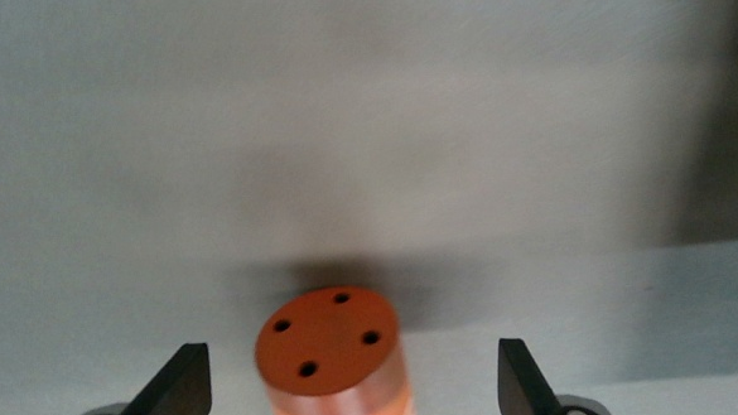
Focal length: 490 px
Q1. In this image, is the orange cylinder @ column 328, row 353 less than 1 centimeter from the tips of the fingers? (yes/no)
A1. no

